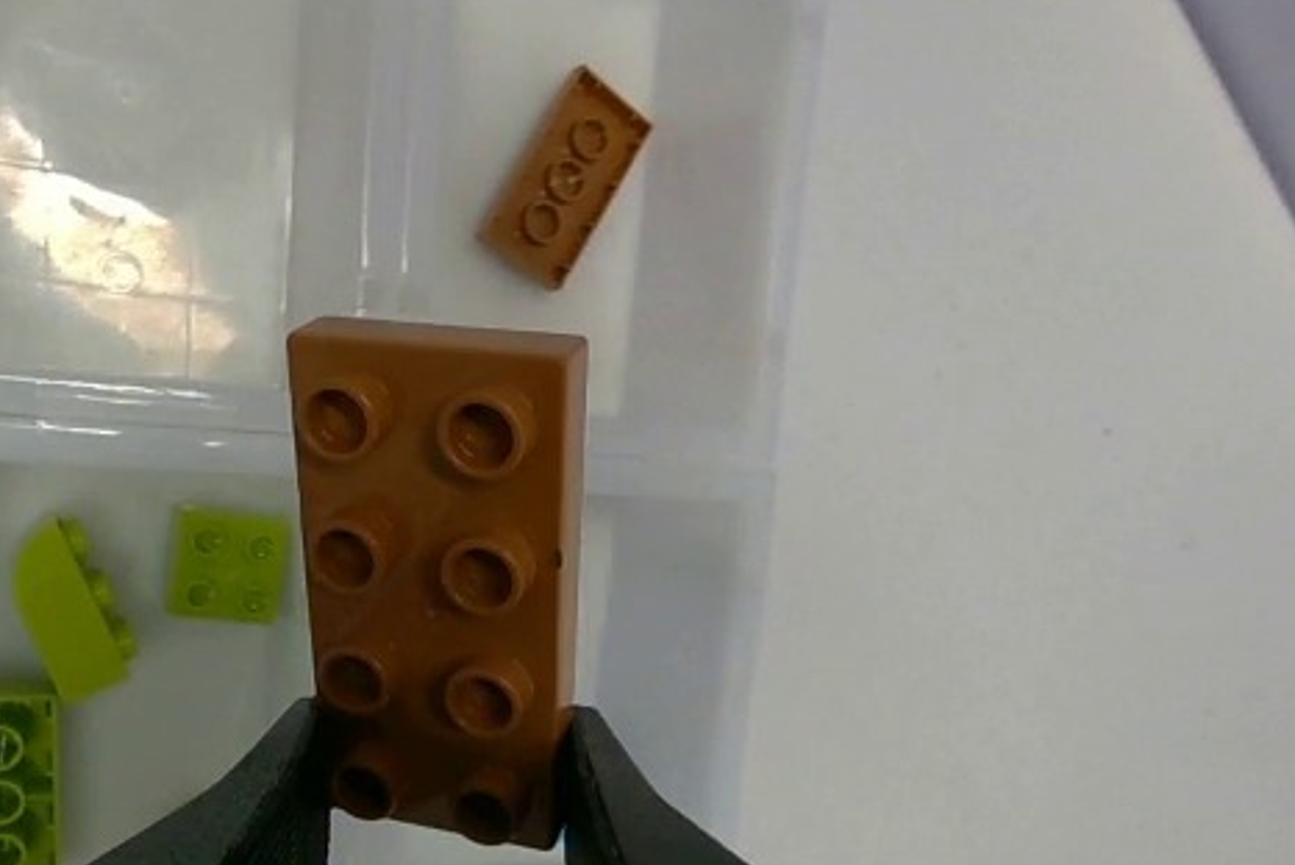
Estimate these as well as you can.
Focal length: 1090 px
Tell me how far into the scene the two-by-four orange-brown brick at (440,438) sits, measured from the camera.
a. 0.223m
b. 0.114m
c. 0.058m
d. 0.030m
b
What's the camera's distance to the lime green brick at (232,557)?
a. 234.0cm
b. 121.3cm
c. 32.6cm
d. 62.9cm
c
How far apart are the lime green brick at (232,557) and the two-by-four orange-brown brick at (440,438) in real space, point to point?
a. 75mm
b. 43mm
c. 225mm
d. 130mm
c
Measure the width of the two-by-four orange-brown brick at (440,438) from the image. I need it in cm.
3.0cm
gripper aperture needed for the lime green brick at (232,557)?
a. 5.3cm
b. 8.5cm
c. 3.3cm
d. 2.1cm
c
